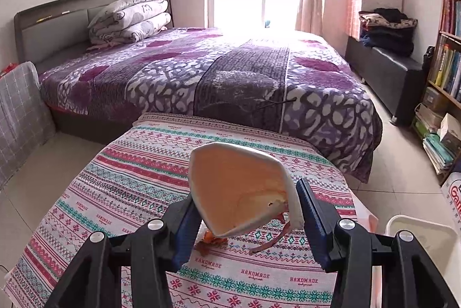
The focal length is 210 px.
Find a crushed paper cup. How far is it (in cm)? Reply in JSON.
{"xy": [235, 180], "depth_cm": 10.1}
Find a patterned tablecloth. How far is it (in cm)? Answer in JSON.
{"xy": [222, 282], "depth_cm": 23.6}
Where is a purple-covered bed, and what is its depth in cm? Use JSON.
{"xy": [222, 70], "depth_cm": 65.7}
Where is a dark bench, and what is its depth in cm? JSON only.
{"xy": [388, 74], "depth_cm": 115.7}
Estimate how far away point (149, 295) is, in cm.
4.0
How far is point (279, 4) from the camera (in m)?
2.192
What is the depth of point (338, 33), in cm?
214.5
